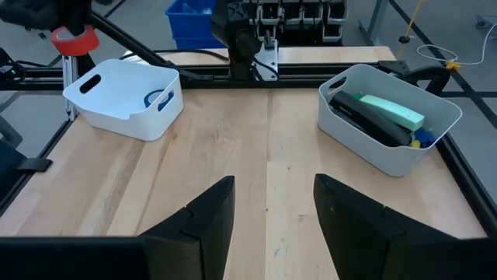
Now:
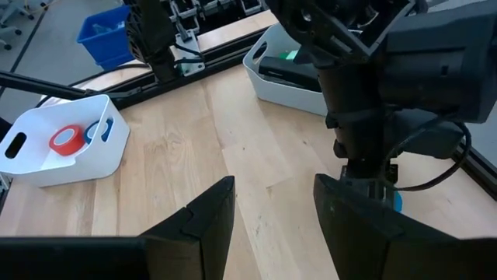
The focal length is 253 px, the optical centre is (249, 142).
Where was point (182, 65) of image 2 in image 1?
[258, 70]
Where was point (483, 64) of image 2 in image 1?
moved
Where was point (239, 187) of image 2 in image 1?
[273, 203]
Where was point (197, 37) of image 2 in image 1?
[278, 49]
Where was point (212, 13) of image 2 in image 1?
[291, 29]
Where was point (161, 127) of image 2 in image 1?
[218, 119]
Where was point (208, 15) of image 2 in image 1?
[287, 29]
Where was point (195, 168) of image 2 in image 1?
[237, 168]
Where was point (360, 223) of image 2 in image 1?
on the gripper
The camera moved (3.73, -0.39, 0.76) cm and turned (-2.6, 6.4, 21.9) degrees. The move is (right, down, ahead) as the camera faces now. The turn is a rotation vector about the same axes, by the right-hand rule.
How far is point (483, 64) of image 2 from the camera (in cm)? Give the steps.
Same point in image 1: it moved, so can't triangulate
Depth ≈ 14.3 cm
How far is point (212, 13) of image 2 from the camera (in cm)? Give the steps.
Same point in image 1: (291, 29)
Lens distortion: small
With the camera's turn undone = (291, 29) rotated by (2.6, -6.4, -21.9) degrees = (216, 13)
Parallax in x = 216 − 212 = 4 px, too small to triangulate
Depth ≈ 200.4 cm
